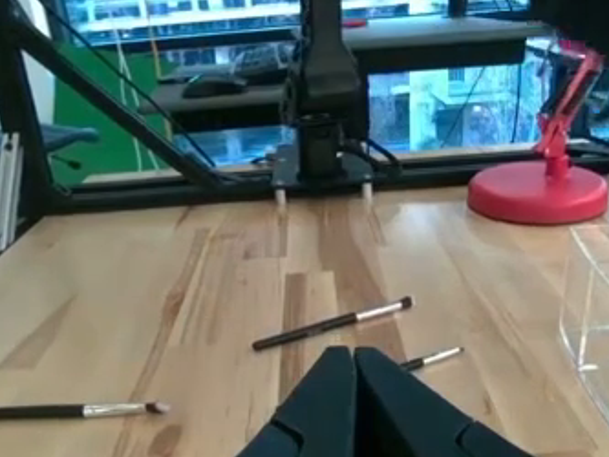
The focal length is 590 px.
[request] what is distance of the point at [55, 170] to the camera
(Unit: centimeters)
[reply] 75.9 centimeters
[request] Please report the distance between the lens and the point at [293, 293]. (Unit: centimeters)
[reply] 50.6 centimeters
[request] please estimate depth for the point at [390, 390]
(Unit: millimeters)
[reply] 84 millimeters
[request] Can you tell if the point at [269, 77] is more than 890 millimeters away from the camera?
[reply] yes
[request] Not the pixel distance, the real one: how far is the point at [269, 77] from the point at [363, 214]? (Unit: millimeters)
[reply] 552 millimeters
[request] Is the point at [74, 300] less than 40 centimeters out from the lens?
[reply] no
